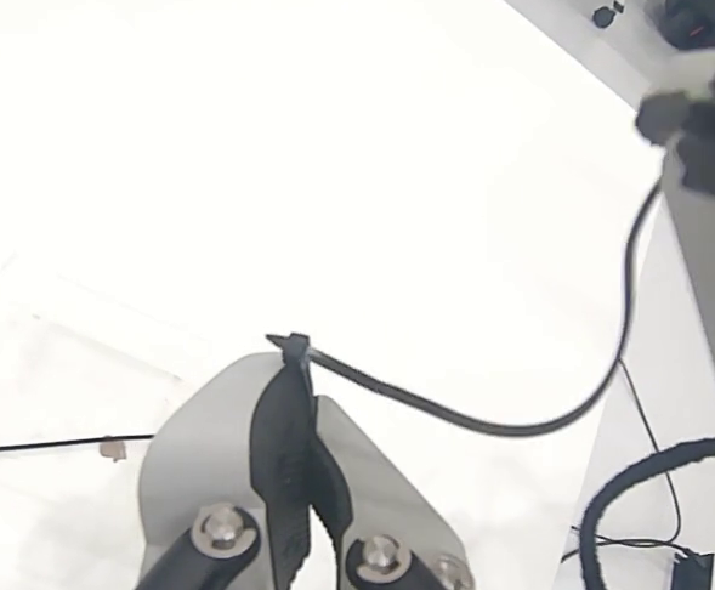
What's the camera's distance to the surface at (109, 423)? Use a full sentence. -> Measured from the camera, the surface at (109, 423) is 25.9 cm away.
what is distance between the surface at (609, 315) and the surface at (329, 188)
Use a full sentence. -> The surface at (609, 315) and the surface at (329, 188) sit about 23.4 cm from each other.
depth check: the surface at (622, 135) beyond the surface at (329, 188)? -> yes
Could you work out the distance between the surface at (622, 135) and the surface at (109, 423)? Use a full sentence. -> A straight line from the surface at (622, 135) to the surface at (109, 423) would be 53.9 cm long.
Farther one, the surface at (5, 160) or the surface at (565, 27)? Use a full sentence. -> Between the surface at (5, 160) and the surface at (565, 27), the object deeper in the scene is the surface at (565, 27).
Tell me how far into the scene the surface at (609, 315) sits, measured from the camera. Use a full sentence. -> In camera coordinates, the surface at (609, 315) has a depth of 46.0 cm.
